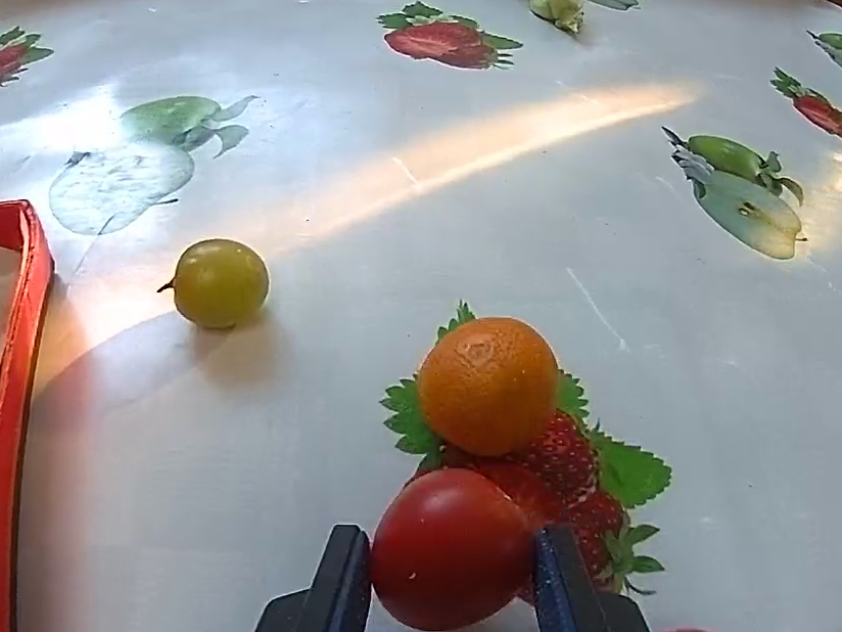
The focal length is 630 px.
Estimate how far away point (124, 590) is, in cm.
13.1
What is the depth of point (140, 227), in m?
0.199
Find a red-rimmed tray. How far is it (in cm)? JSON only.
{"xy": [11, 365], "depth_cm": 13.1}
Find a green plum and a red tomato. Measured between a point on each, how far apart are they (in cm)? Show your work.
Green plum: pixel (221, 283), depth ≈ 16.5 cm
Red tomato: pixel (448, 551), depth ≈ 11.3 cm
Gap across the image ≈ 8.6 cm
Depth gap = 16.5 - 11.3 = 5.2 cm
Distance = √(gap across the image² + depth gap²) = √(8.6² + 5.2²) = 10.0 cm
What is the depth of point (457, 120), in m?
0.259
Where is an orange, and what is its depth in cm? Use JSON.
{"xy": [488, 386], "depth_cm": 15.0}
